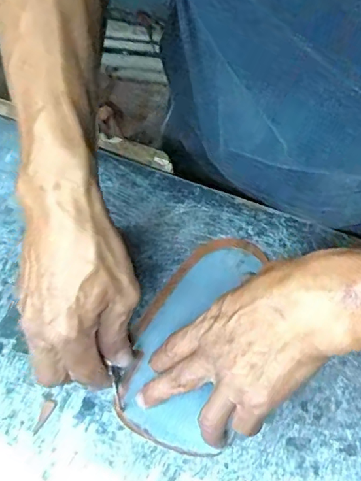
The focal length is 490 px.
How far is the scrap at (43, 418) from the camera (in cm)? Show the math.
Edge pixels: (54, 399), (33, 434)
True size: about 3.0 cm
Size in pixels = sqrt((54 - 33)^2 + (434 - 399)^2) = 41 px
Distance from the camera = focal length * true size / size in pixels = 490 * 3.0 / 41 = 35.9 cm
